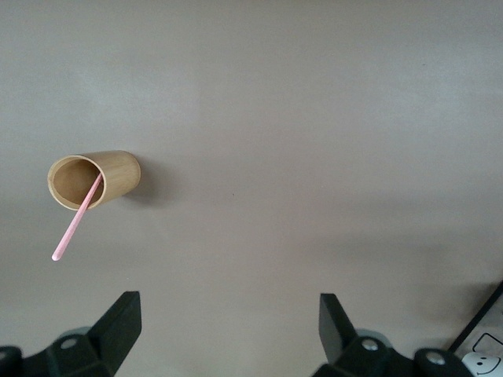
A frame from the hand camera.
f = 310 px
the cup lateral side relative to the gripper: Left.
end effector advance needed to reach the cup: 12.2 inches.
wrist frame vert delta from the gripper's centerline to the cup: Up: 1.9 inches.
